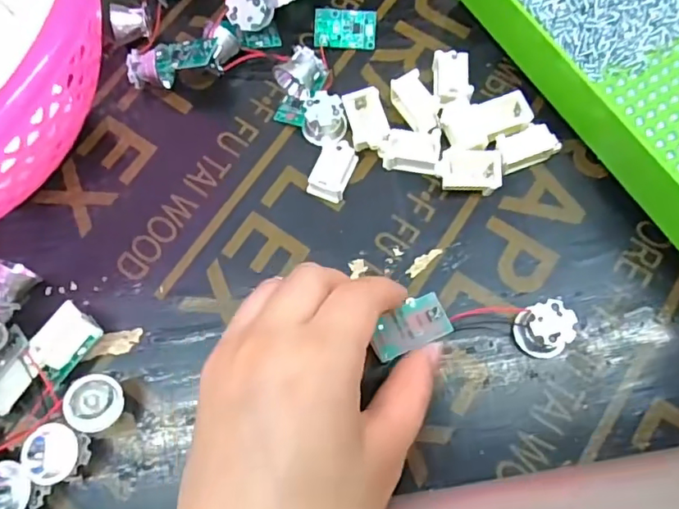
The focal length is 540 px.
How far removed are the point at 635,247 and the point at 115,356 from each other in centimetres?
24.8

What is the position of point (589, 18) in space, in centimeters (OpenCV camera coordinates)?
(12.0, -11.3, 25.8)

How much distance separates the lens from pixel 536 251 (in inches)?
10.03

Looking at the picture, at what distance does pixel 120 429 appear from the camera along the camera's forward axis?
0.798 ft

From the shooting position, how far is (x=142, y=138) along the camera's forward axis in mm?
282

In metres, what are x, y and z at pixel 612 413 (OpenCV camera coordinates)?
(0.117, 0.068, 0.233)

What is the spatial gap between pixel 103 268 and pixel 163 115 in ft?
0.28

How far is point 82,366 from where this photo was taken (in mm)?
248

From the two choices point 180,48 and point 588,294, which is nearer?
point 588,294

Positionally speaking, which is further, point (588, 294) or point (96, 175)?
point (96, 175)

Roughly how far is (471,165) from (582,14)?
9.1 cm

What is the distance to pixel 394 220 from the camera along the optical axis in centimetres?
26.3

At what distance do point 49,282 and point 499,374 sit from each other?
21.7cm

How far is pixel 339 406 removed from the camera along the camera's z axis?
0.552 ft

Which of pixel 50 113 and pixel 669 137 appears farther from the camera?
pixel 669 137

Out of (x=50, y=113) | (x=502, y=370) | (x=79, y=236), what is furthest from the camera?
(x=79, y=236)

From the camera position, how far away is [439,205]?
0.26m

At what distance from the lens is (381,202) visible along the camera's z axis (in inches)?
10.48

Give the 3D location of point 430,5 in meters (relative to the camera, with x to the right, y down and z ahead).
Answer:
(0.050, -0.137, 0.296)

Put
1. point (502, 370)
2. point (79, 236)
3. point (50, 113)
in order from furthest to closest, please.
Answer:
1. point (79, 236)
2. point (502, 370)
3. point (50, 113)

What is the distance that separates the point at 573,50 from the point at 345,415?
0.677ft

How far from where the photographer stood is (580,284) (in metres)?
0.25

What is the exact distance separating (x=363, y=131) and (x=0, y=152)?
15.3 cm
